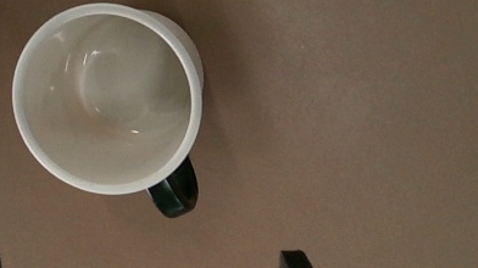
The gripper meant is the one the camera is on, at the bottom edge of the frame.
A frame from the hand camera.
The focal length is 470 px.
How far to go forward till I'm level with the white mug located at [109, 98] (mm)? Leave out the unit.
163
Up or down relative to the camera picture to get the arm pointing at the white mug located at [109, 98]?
up
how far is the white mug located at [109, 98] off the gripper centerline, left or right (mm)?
32 to the left
